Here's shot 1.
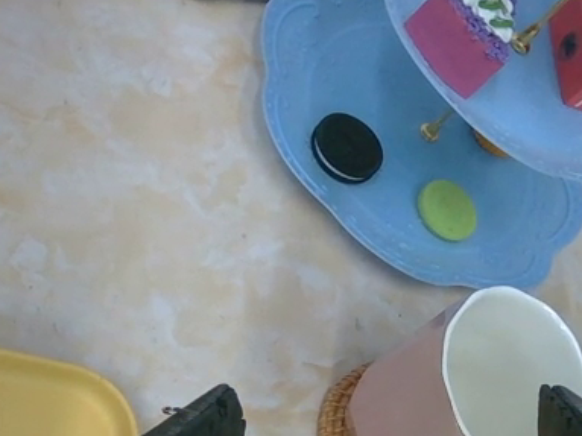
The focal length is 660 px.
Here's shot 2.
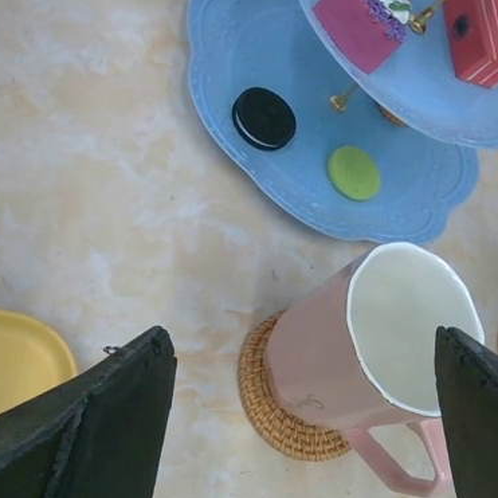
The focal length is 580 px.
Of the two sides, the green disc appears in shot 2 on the right.
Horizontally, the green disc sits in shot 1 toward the right.
